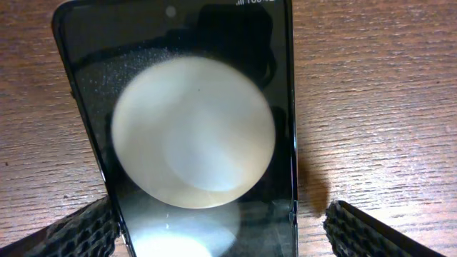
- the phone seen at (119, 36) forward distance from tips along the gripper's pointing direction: 1.3 cm
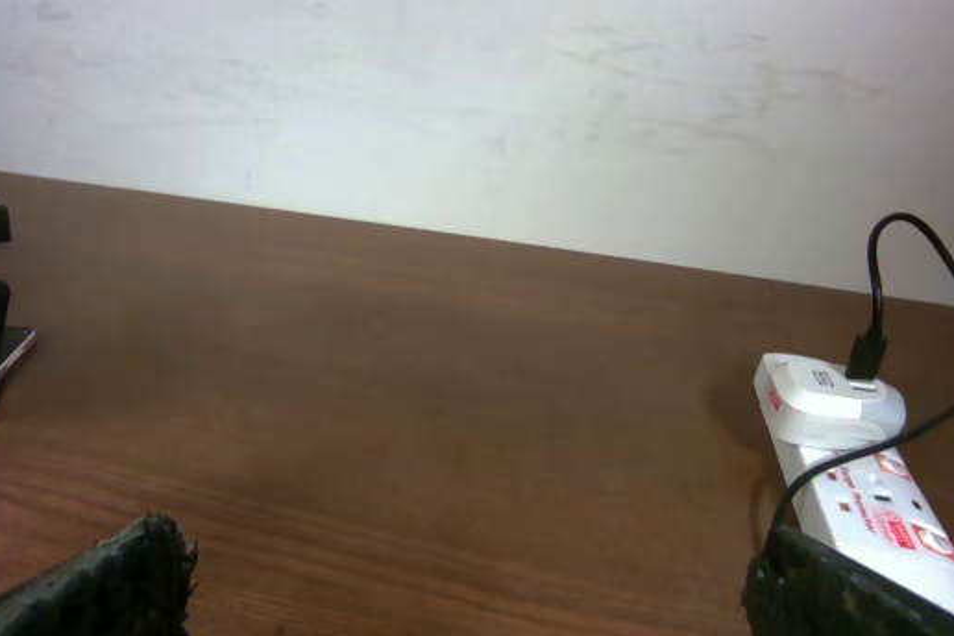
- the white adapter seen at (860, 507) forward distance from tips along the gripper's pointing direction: 16.8 cm
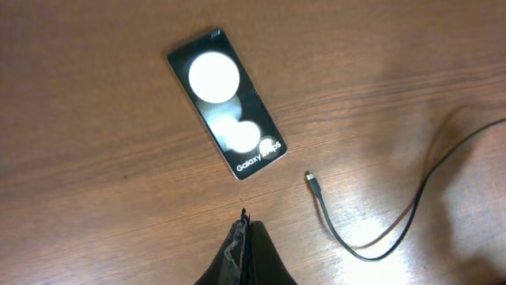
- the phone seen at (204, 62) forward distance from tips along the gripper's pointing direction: 23.2 cm
